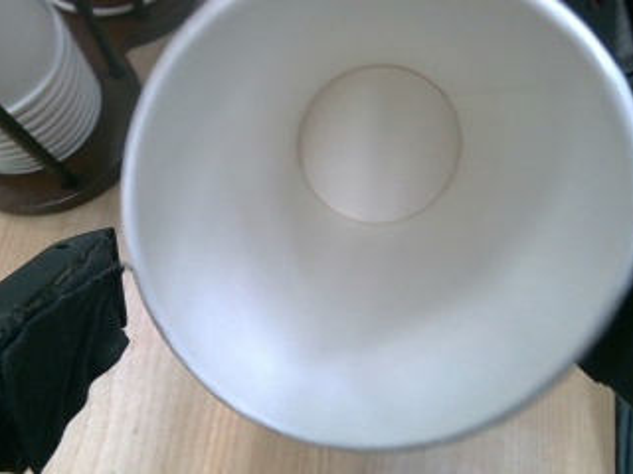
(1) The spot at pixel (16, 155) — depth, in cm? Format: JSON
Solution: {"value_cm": 18.2}
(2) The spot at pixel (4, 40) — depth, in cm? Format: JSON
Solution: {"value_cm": 14.5}
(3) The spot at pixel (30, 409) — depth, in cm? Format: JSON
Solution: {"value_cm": 6.1}
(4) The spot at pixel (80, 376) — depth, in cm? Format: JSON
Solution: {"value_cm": 7.2}
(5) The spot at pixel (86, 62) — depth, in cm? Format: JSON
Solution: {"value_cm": 20.0}
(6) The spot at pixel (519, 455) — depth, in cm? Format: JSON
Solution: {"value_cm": 20.4}
